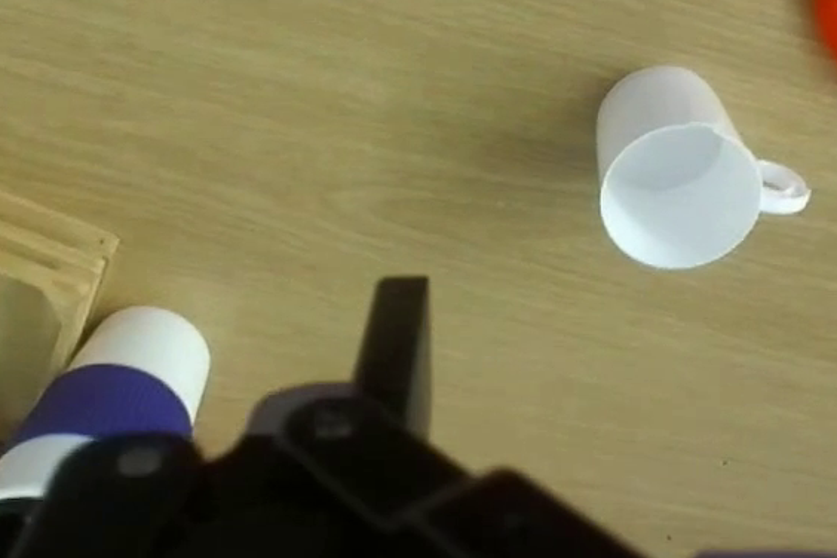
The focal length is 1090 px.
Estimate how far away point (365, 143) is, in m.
0.568
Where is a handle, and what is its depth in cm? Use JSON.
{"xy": [784, 186], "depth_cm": 52.8}
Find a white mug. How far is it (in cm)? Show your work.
Location: (690, 190)
Edges: (601, 104), (740, 243)
Size in the image = sqrt((740 - 601)^2 + (243 - 104)^2) = 197 px
Physical size ≈ 9.6 cm
Distance = focal length * physical size / size in the image = 1090 * 9.6 / 197 = 53.1 cm
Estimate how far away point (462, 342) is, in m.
0.626
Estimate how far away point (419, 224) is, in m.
0.590
